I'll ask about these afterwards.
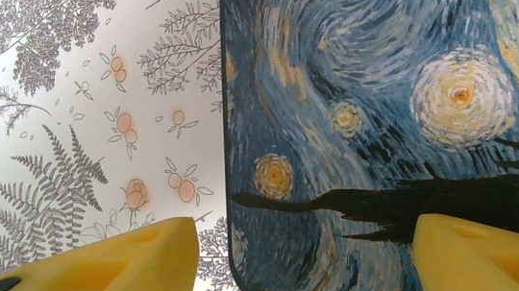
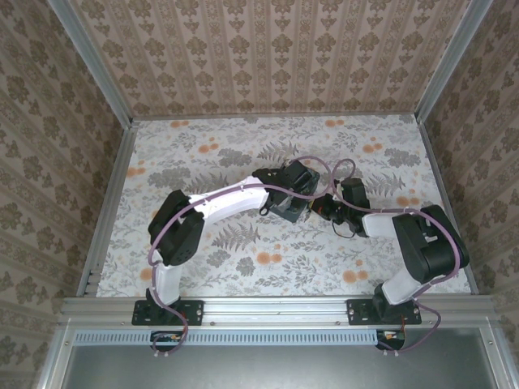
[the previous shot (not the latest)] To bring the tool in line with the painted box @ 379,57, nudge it right.
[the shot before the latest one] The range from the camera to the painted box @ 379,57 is 10 centimetres.
